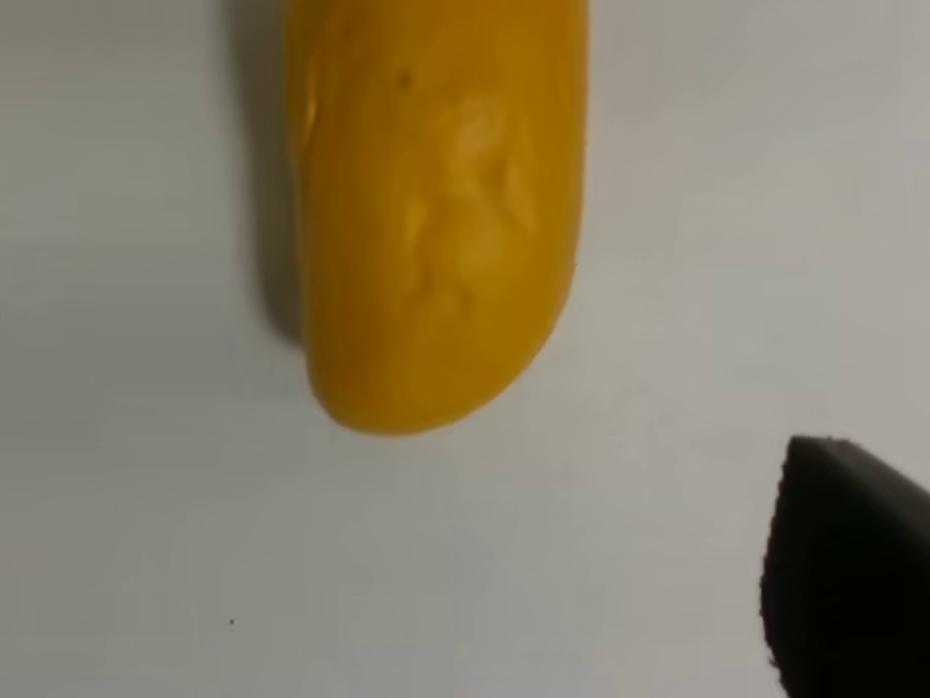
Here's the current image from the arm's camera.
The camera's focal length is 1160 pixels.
TCP vertical move in camera frame for the mango at x=440, y=128	Up
hand lateral shift for the mango at x=440, y=128	Right by 0.014m
the mango at x=440, y=128 offset from fingertips along pointing direction	0.107m
